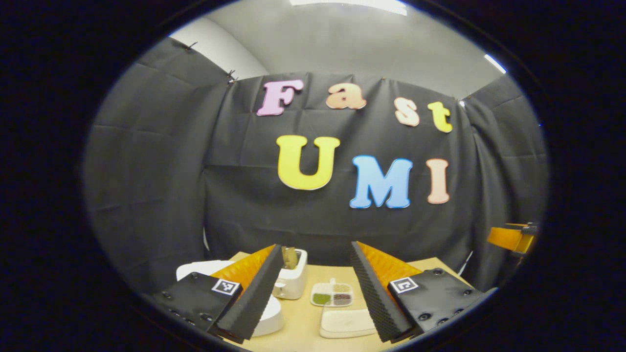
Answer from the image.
What's the distance to the toaster located at (291, 281) from the camera position?
Answer: About 41.2cm
What's the distance to the point at (413, 236) from the camera position?
Answer: About 73.5cm
What's the distance to the point at (407, 115) from the camera position?
Answer: About 78.2cm
What's the distance to the point at (306, 227) from the camera position?
Answer: About 82.5cm
